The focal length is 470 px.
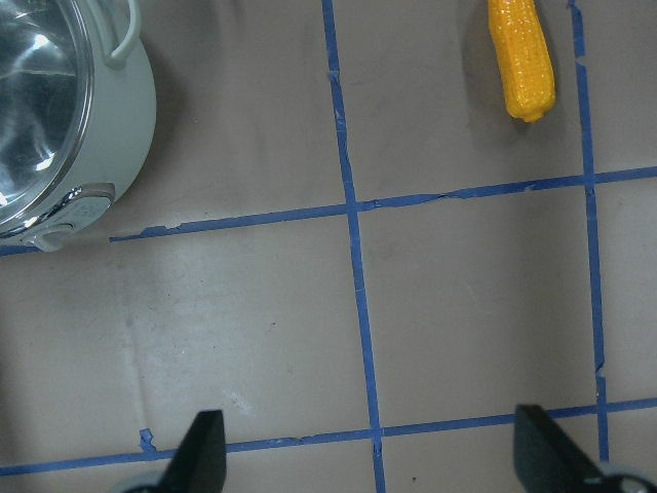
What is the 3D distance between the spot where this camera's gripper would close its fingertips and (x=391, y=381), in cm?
34.6

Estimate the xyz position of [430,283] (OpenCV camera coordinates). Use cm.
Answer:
(9.7, 4.1, 48.1)

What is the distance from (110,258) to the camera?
1.587 ft

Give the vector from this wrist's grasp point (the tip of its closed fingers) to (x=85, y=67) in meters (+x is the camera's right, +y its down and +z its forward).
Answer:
(-0.190, -0.187, 0.180)

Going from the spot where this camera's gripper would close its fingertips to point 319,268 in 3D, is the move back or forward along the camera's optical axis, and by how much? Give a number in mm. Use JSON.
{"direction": "forward", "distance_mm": 321}

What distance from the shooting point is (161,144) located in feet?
1.543

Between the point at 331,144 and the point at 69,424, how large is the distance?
0.405 m

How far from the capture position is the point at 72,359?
0.496 meters

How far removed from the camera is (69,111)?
41.8 centimetres

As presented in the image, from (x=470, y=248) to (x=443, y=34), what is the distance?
20.9cm

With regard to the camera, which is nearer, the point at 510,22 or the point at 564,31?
the point at 510,22

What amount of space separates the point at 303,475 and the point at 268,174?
0.319m

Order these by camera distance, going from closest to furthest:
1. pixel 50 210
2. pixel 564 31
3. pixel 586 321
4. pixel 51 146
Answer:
1. pixel 50 210
2. pixel 51 146
3. pixel 564 31
4. pixel 586 321

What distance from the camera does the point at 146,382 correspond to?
49.7cm

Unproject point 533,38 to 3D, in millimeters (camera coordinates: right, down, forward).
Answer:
(176, -181, 419)

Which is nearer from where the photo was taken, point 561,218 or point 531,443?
point 531,443

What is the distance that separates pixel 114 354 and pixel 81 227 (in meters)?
0.153

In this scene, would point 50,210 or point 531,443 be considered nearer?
point 531,443

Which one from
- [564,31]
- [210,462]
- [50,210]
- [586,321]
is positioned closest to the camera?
[210,462]

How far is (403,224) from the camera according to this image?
47.5 cm

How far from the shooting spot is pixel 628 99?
0.458 metres

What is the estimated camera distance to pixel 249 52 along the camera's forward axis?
1.507 feet

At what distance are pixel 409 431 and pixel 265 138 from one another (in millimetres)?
336

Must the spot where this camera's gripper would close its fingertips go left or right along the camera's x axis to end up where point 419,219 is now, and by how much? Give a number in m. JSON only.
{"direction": "right", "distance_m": 0.074}

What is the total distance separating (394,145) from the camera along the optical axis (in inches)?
18.36

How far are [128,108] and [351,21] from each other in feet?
0.726

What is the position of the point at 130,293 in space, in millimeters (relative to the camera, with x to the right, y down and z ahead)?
(-209, 51, 487)
